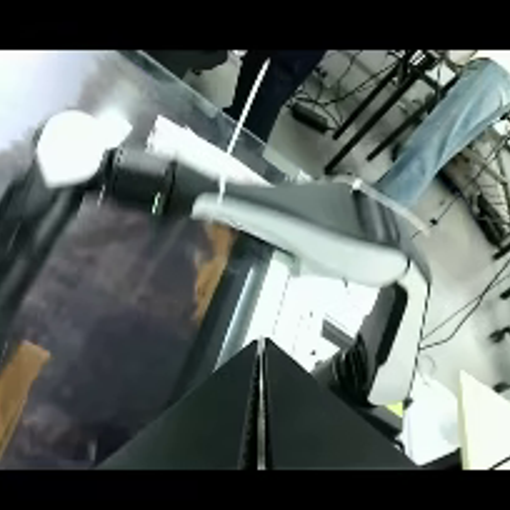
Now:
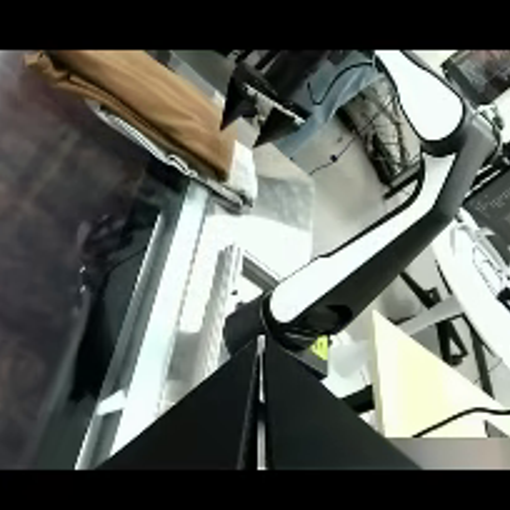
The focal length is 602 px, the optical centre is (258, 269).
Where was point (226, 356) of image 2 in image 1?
hidden
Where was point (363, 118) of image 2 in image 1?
[466, 179]
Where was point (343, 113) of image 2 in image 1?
[444, 176]
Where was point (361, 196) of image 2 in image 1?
[467, 257]
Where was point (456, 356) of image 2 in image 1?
out of view
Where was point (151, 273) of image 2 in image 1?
[235, 335]
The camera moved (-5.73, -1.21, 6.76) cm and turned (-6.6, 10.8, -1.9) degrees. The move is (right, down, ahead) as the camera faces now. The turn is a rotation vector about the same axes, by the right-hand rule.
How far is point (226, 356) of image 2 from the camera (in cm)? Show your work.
Same point in image 1: hidden, so can't triangulate
Estimated depth: about 75.8 cm
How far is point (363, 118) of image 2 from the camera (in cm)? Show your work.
Same point in image 1: (466, 179)
Lens distortion: small
With the camera's turn undone = (466, 179) rotated by (6.6, -10.8, 1.9) degrees = (352, 117)
Shift in x = 352 - 363 = -11 px
Pixels from centre = 352 - 258 = 94 px
Depth = (focal length * move right - pixels from centre * move ahead) / shift = (602 * (-5.73) - 94 * 6.76) / (-11) = (-3449.46 - 635.44) / (-11) = -4084.9 / (-11) = 371.4 cm
